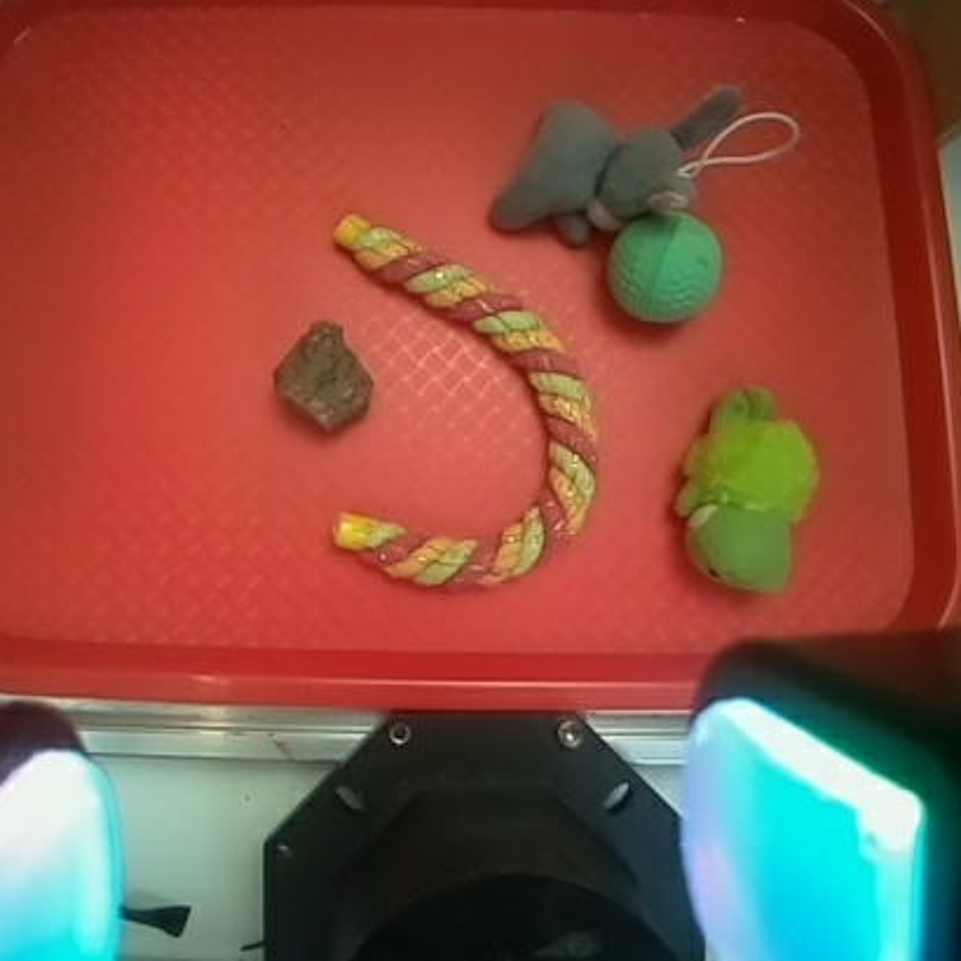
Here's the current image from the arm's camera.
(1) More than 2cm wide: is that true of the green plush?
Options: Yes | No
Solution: Yes
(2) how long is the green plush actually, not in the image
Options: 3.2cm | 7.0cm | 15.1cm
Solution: 7.0cm
